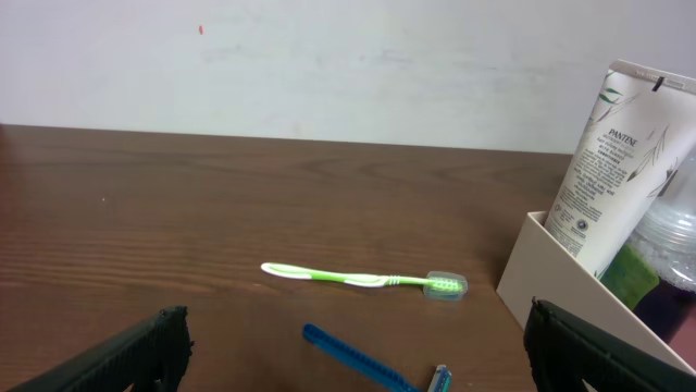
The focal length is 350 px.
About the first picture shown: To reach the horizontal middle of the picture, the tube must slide left.
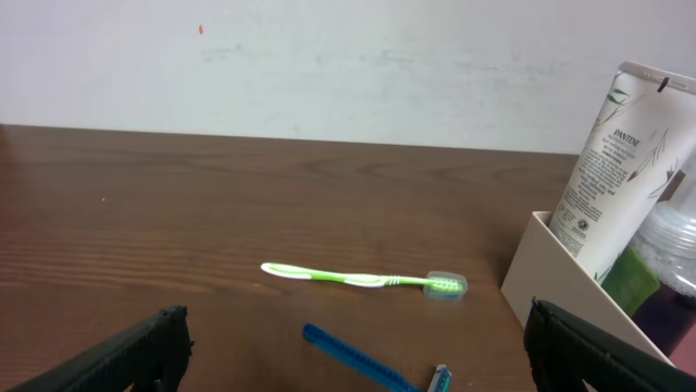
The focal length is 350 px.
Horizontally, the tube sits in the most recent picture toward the right.
